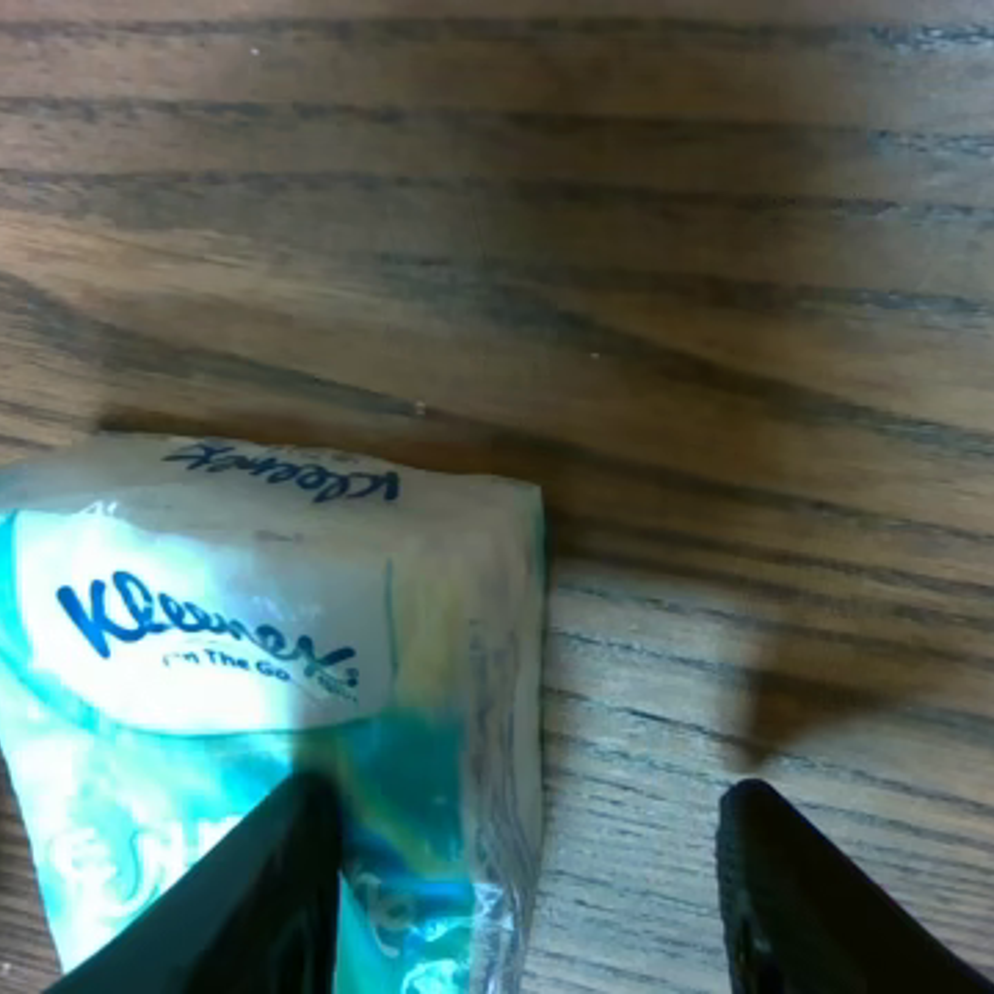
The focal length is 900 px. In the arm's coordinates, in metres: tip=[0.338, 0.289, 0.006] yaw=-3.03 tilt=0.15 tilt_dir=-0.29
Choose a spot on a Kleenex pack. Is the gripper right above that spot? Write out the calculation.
Kleenex pack: pixel (255, 608)
Spot straight below the gripper: (548, 821)
Offset right in the image ≈ -0.025 m
Offset up in the image ≈ 0.029 m
Image right, in the arm's axes = (cos(yaw), sin(yaw)) = (cos(-3.03), sin(-3.03)) = (-0.994, -0.111)
Image up, in the arm's axes = (-sin(yaw), cos(yaw)) = (0.111, -0.994)
Move = offset right · image right + offset up · image up = -0.025 · (-0.994, -0.111) + 0.029 · (0.111, -0.994) = (0.028, -0.026) m
Goal = tip + move = (0.338, 0.289) + (0.028, -0.026) = (0.366, 0.263) m
Distance to move = √(0.028² + (-0.026)²) = 0.038 m
Lined up (within 0.02 m)? 0.038 ≥ 0.02, so no
